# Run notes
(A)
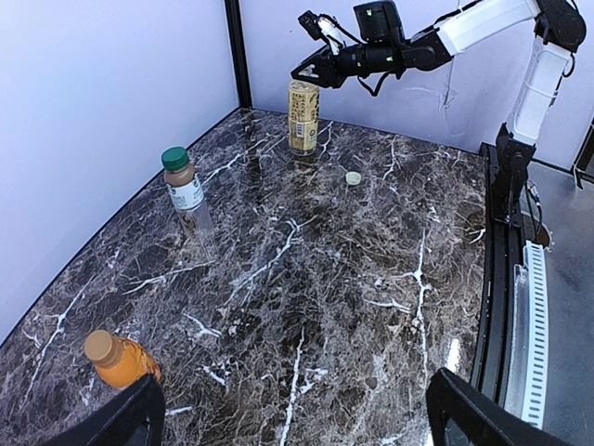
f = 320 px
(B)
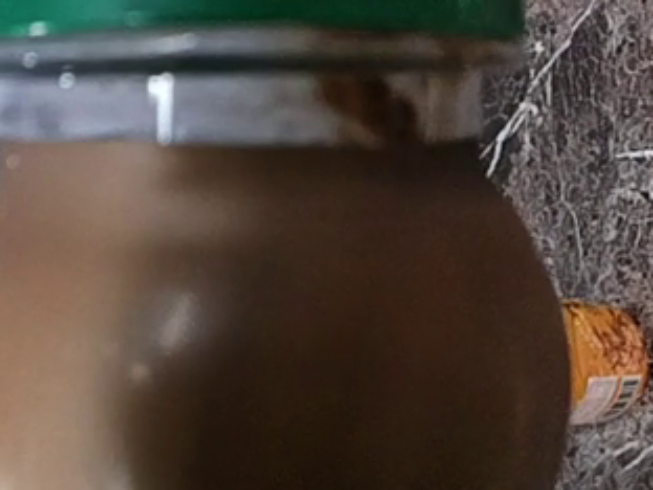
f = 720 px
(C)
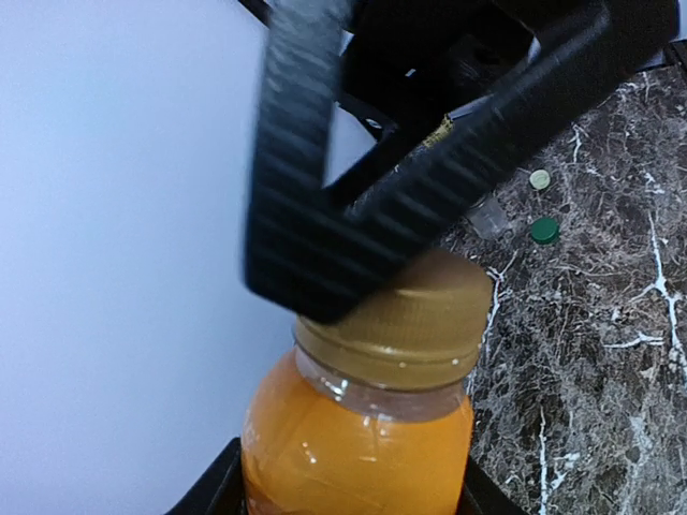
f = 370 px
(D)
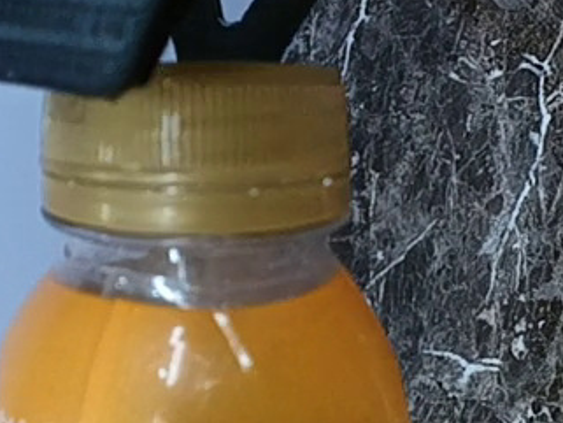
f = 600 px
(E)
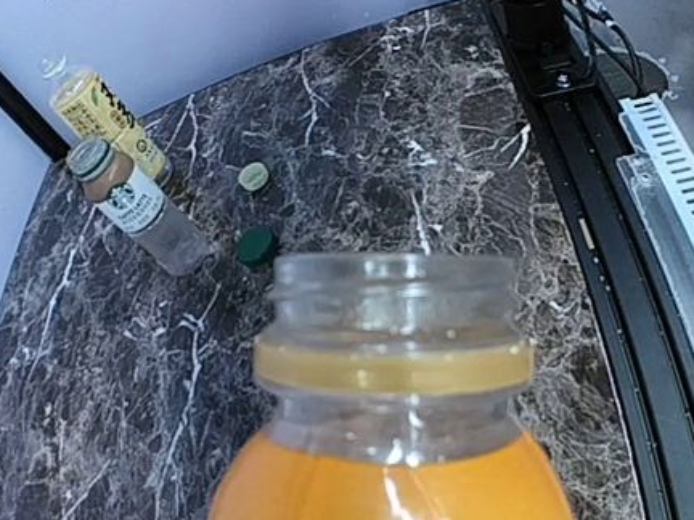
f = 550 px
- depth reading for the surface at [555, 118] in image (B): 434 mm
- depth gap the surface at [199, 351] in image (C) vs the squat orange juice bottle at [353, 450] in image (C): 529 mm
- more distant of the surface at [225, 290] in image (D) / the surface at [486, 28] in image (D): the surface at [486, 28] in image (D)
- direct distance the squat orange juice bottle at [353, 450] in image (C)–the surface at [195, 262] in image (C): 594 mm
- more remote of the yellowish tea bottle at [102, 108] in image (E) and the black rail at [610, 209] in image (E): the yellowish tea bottle
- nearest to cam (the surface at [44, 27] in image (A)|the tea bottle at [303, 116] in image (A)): the surface at [44, 27] in image (A)
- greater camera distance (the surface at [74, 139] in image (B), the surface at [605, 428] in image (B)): the surface at [605, 428] in image (B)
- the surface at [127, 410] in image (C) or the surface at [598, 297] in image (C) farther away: the surface at [127, 410] in image (C)
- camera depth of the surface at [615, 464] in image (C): 246 mm
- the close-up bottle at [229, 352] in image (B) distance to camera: 47 mm
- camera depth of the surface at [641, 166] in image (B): 377 mm
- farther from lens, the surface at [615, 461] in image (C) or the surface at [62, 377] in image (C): the surface at [62, 377] in image (C)
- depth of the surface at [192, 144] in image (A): 793 mm
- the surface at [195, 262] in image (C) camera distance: 602 mm
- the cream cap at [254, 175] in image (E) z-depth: 573 mm
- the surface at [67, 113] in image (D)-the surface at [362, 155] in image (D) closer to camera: the surface at [67, 113] in image (D)
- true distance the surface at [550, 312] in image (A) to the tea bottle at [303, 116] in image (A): 594 mm
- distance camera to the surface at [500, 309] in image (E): 67 mm
